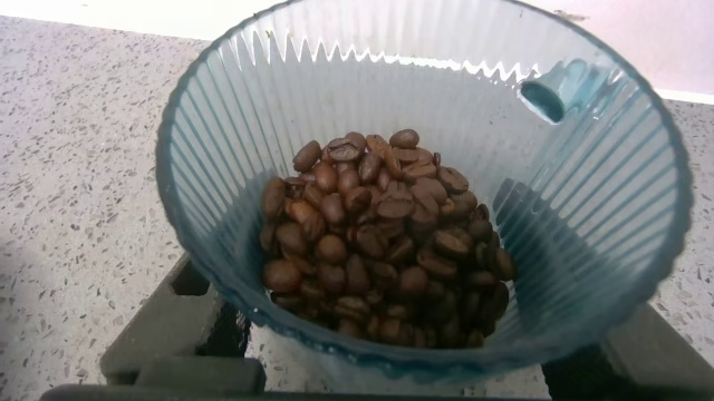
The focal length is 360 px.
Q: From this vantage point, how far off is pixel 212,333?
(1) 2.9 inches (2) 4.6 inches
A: 1
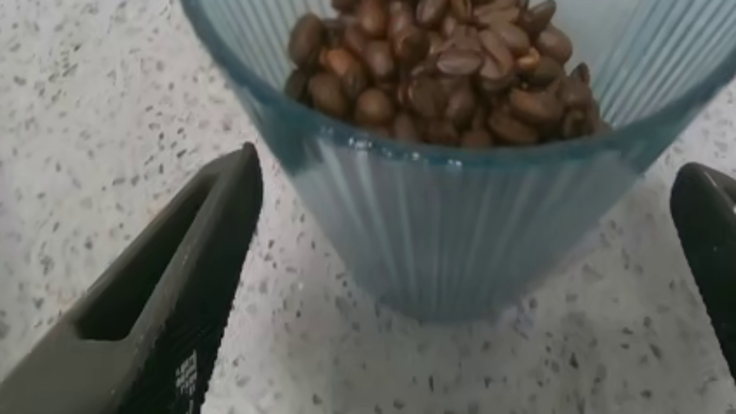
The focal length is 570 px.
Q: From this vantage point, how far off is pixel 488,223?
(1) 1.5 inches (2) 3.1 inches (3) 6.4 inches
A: 2
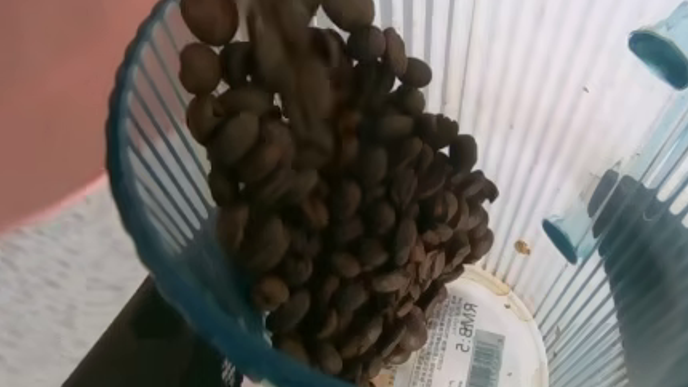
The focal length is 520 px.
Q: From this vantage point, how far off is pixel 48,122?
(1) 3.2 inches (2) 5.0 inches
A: 2
